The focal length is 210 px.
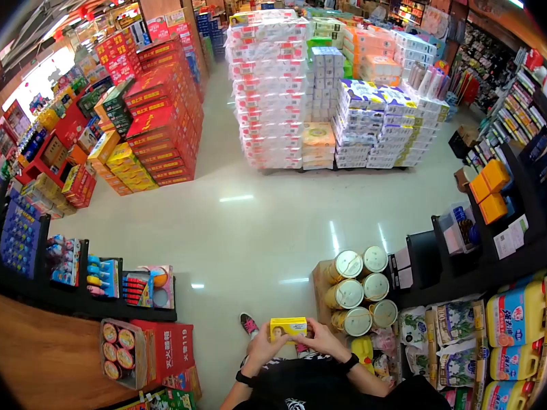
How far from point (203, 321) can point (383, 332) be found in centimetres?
122.5

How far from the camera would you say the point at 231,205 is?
197.0cm

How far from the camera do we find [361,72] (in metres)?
1.31

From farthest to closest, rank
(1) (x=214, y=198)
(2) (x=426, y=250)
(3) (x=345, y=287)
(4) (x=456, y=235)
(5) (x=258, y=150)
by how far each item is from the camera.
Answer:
1. (1) (x=214, y=198)
2. (5) (x=258, y=150)
3. (3) (x=345, y=287)
4. (2) (x=426, y=250)
5. (4) (x=456, y=235)

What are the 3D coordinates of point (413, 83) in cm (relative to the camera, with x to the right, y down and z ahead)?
(105.8, -93.6, 113.7)

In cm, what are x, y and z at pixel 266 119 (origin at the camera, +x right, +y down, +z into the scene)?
(-4.9, -55.5, 127.8)

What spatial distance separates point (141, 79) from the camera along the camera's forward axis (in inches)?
51.34

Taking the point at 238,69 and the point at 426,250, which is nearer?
the point at 426,250

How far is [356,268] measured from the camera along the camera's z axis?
92.2cm

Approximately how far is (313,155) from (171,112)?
1.23 m

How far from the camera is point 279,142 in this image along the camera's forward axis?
1.44 metres

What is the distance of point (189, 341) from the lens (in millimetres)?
1127

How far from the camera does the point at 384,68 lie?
1.12 metres

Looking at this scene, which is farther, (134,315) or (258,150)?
(258,150)

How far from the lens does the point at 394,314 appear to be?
79.3cm

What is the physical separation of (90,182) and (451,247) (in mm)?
3147

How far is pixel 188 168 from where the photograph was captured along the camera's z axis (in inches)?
71.82

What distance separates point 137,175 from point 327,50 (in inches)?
72.83

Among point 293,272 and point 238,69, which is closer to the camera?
point 238,69

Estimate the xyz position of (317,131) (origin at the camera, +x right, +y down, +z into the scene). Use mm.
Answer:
(361, -601, 1628)

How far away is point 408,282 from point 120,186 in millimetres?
2453

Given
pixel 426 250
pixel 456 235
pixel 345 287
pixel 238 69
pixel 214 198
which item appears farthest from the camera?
pixel 214 198

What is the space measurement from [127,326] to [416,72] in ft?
7.48
